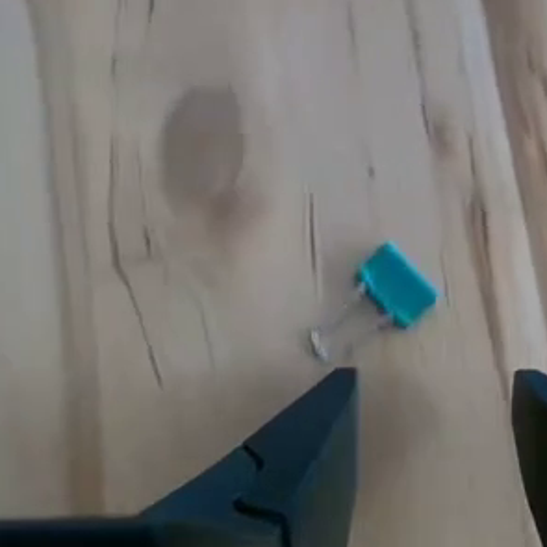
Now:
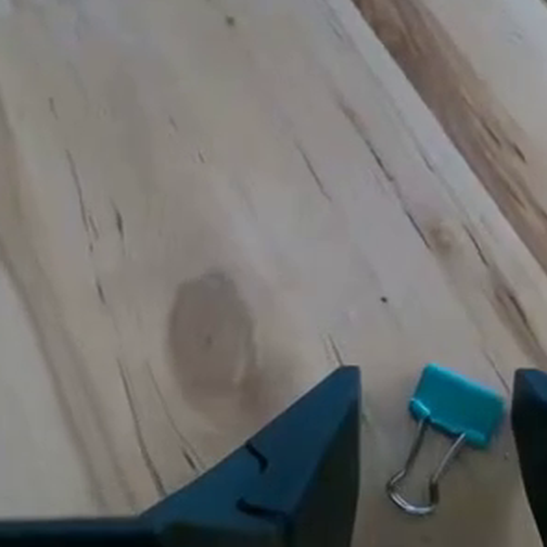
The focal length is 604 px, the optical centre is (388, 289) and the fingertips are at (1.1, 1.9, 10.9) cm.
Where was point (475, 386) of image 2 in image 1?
[420, 276]
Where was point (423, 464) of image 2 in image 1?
[351, 325]
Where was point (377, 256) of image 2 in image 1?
[379, 130]
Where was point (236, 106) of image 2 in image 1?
out of view
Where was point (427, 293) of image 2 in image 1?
[411, 180]
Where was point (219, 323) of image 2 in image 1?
[216, 137]
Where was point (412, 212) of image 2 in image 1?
[427, 101]
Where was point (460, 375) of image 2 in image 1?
[411, 263]
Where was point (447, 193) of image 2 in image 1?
[466, 97]
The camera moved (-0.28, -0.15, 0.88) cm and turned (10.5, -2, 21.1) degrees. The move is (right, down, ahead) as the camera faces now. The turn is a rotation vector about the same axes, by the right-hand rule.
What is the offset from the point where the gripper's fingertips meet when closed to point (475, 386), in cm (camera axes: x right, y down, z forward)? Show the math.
Same point in image 1: (420, 276)
Lens distortion: small
Without the rotation = (420, 276) rotated by (-10.5, 2, -21.1) degrees = (455, 370)
Shift in x = 455 − 475 = -20 px
Pixels from centre = 455 − 388 = 67 px
Depth = (focal length × move right − pixels from centre × move ahead) ÷ shift = (604 × (-0.28) − 67 × 0.88) ÷ (-20) = (-169.12 − 58.96) ÷ (-20) = -228.08 ÷ (-20) = 11.4 cm
Right of the camera = (x − centre x) × depth ÷ focal length = (475 − 388) × 11.4 ÷ 604 = 1.6 cm
Down from the camera = (y − centre y) × depth ÷ focal length = (386 − 289) × 11.4 ÷ 604 = 1.8 cm
From the fingertips = (right, down, depth) − fingertips = (1.6, 1.8, 11.4) − (1.1, 1.9, 10.9) = (0.5, -0.1, 0.5) cm
Between the fingers? yes
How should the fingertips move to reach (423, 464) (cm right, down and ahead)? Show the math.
Same point in image 1: (351, 325)
Lens distortion: small
Without the rotation = (351, 325) rotated by (-10.5, 2, -21.1) degrees = (407, 443)
Shift in y = 443 − 464 = -21 px
Pixels from centre = 443 − 289 = 154 px
Depth = (focal length × move down − pixels from centre × move ahead) ÷ shift = (604 × (-0.15) − 154 × 0.88) ÷ (-21) = (-90.6 − 135.52) ÷ (-21) = -226.12 ÷ (-21) = 10.8 cm
Right of the camera = (x − centre x) × depth ÷ focal length = (423 − 388) × 10.8 ÷ 604 = 0.6 cm
Down from the camera = (y − centre y) × depth ÷ focal length = (464 − 289) × 10.8 ÷ 604 = 3.1 cm
From the fingertips = (right, down, depth) − fingertips = (0.6, 3.1, 10.8) − (1.1, 1.9, 10.9) = (-0.5, 1.2, -0.1) cm
Between the fingers? maybe
